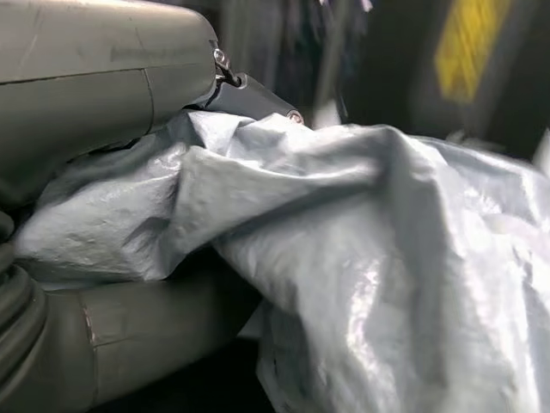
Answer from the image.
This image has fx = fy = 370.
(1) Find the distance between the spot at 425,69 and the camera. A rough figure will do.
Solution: about 0.23 m
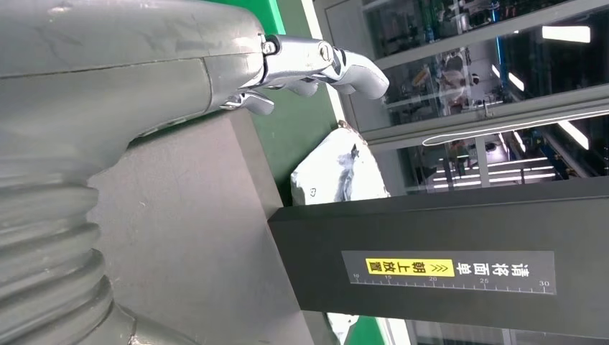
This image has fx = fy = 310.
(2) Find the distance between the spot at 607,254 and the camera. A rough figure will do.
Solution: about 0.23 m
